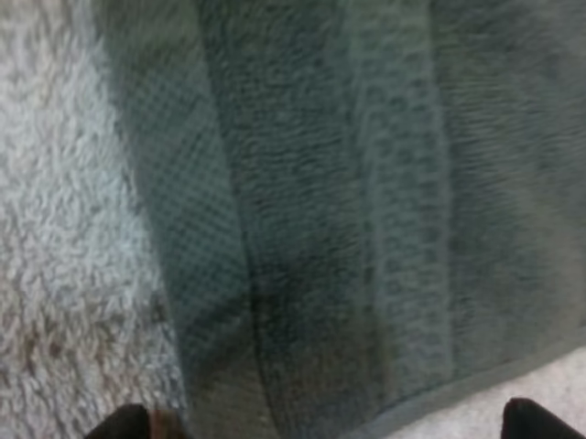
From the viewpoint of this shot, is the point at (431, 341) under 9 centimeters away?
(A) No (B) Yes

A

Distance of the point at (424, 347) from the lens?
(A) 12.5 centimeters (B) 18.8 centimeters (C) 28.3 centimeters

A

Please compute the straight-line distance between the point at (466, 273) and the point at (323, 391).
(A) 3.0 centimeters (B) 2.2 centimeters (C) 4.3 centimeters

C

